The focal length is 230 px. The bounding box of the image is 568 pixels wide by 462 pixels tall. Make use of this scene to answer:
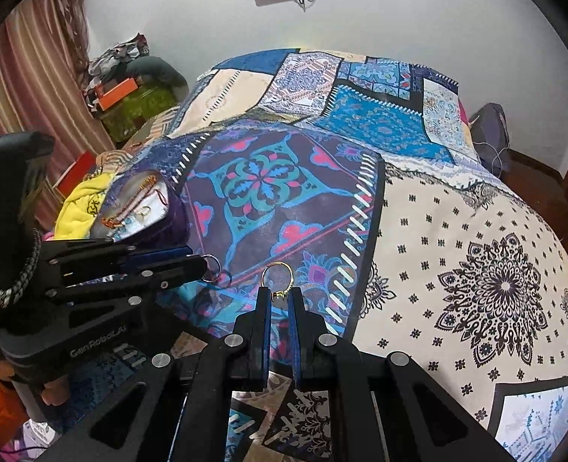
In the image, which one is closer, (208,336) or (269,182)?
(208,336)

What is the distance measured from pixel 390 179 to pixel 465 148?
1.254 feet

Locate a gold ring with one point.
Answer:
(277,276)

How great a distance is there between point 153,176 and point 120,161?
2.537 ft

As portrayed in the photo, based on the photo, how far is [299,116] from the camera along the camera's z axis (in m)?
0.35

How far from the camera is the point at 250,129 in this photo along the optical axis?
26.4cm

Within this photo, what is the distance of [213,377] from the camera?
0.190ft

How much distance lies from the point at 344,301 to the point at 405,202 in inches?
3.72

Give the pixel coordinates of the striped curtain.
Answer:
[31,84]

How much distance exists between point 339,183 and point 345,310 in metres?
0.10

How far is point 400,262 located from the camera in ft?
0.51

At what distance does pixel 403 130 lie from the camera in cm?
40.2

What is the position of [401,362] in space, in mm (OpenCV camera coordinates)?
(40, 44, 62)

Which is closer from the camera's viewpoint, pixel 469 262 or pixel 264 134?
pixel 469 262

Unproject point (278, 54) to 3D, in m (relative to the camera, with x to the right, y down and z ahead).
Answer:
(-0.011, -0.546, 0.566)

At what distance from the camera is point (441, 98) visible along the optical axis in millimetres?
422

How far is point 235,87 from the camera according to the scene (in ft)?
1.72

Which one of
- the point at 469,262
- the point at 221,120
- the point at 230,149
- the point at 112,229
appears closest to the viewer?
the point at 469,262

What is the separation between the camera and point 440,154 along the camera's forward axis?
1.069ft
